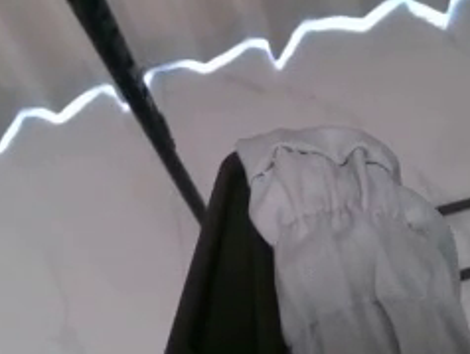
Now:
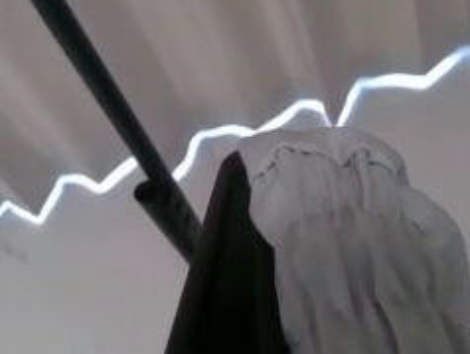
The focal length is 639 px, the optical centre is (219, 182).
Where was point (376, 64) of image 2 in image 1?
[318, 5]
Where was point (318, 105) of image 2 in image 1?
[265, 44]
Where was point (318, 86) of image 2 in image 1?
[265, 25]
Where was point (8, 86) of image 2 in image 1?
out of view
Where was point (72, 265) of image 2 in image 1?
[29, 188]
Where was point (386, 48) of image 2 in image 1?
out of view
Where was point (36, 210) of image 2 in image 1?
out of view
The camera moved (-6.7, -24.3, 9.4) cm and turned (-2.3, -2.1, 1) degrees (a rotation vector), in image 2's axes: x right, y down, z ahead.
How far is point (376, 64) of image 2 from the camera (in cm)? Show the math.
Same point in image 1: (318, 5)
Lens distortion: small
Without the rotation = (318, 5) rotated by (2.3, 2.1, -1) degrees = (340, -26)
Disparity in y = -26 - 64 = -90 px
Pixels from centre = -26 - 182 = -208 px
Depth = (focal length * move down - pixels from centre * move ahead) / disparity = (639 * (-24.3) - (-208) * 9.4) / (-90) = (-15527.7 - (-1955.2)) / (-90) = -13572.5 / (-90) = 150.8 cm
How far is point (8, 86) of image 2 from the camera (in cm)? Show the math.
Same point in image 1: out of view, so can't triangulate
Depth: about 137.6 cm
